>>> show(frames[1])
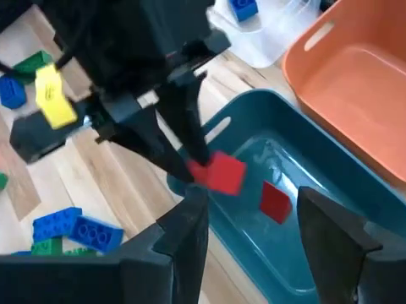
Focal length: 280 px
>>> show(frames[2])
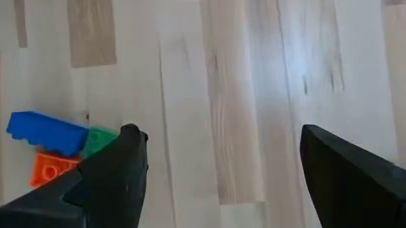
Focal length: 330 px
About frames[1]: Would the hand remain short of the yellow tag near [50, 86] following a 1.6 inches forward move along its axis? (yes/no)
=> yes
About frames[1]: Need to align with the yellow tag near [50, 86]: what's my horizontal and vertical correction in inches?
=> 4.4 to the left, 1.5 up
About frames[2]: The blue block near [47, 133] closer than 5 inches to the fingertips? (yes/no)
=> no
